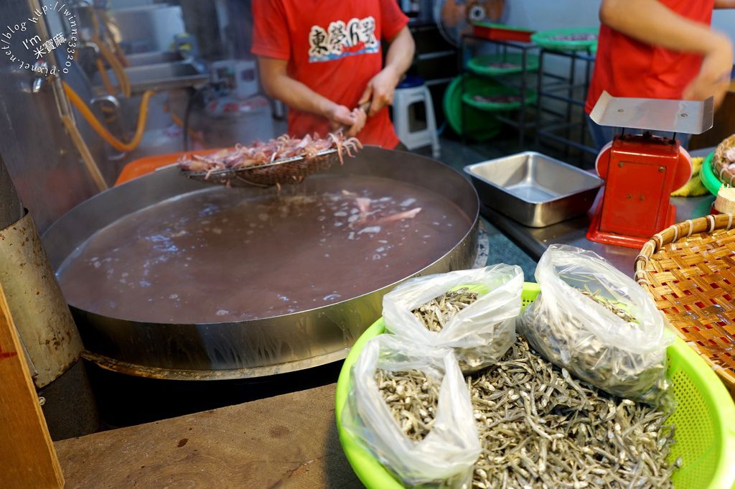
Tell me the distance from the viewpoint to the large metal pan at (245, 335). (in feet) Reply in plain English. Close to 4.1 ft.
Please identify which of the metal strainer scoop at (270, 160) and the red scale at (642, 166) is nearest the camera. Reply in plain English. Pretty sure it's the red scale.
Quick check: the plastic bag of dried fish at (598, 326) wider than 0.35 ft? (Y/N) Y
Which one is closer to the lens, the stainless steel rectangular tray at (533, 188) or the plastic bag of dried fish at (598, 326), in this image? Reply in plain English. The plastic bag of dried fish, by the look of it.
